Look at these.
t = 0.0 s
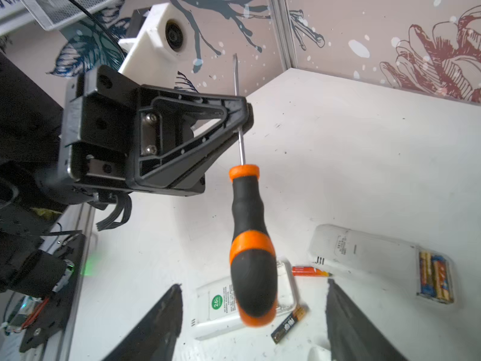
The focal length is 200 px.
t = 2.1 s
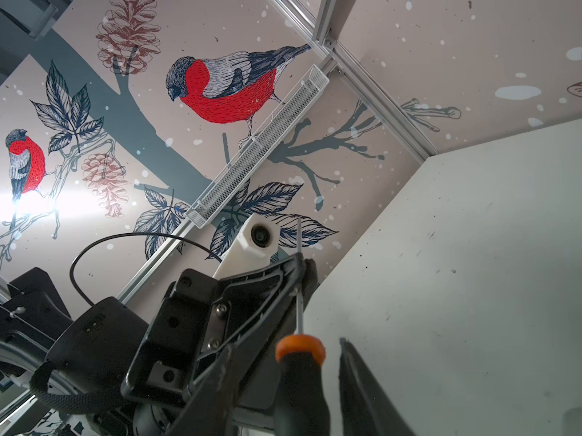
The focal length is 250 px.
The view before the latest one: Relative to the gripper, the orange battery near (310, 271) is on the right.
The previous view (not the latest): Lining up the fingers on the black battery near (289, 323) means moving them 0.04 m right and 0.14 m down.
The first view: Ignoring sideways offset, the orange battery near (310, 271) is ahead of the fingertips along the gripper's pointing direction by 0.11 m.
